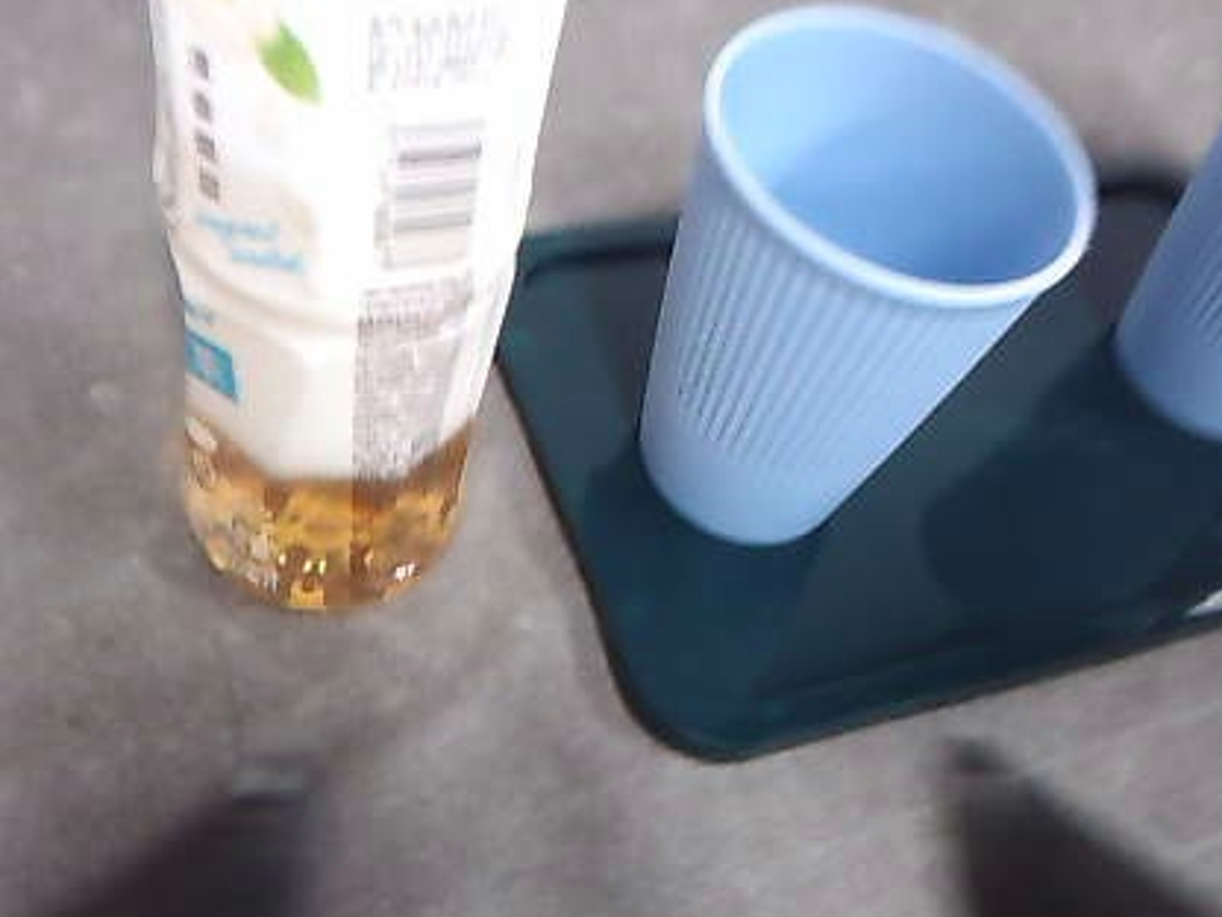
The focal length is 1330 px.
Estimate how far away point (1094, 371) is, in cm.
39.9
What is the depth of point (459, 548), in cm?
32.1
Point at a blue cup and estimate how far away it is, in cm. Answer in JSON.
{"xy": [891, 192], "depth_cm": 31.6}
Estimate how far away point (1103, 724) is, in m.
0.333
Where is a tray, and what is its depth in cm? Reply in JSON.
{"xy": [1050, 530], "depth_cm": 36.0}
